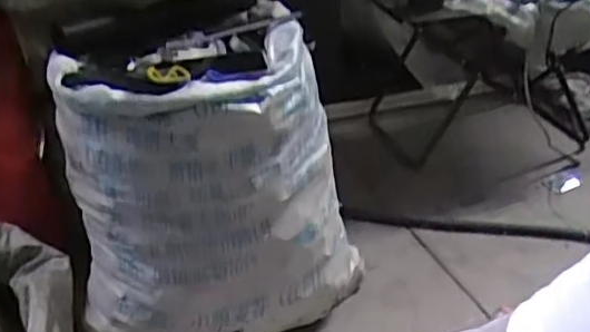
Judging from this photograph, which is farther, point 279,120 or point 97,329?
point 97,329

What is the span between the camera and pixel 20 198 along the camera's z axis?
123.2cm

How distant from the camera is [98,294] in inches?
42.54

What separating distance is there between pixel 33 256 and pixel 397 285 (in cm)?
65.6

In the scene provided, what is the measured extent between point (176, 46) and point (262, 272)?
1.169 feet

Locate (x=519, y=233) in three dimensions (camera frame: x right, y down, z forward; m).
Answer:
(0.447, 0.134, 1.412)

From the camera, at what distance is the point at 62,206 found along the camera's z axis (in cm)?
124.2

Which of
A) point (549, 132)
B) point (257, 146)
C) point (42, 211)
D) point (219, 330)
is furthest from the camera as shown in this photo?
point (549, 132)

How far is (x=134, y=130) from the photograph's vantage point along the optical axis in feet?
3.053

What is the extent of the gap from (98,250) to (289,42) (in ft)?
1.372

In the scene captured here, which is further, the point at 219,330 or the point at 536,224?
the point at 536,224

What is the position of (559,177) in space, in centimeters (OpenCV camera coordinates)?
(57.6, 2.6, 154.5)

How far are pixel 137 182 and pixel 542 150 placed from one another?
3.355 ft

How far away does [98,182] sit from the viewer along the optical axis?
38.67 inches

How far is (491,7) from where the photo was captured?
4.406 feet

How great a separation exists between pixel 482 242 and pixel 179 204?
0.685 m

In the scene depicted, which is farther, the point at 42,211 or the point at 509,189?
the point at 509,189

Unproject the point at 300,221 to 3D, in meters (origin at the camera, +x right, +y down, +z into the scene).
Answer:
(0.007, 0.083, 1.059)

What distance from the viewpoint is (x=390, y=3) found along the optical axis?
5.102 feet

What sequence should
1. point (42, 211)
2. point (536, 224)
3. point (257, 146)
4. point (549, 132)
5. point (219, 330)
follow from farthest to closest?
point (549, 132) > point (536, 224) > point (42, 211) > point (219, 330) > point (257, 146)

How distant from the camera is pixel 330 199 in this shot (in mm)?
1119

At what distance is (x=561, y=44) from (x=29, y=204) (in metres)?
1.078

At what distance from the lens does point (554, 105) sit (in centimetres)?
174.9
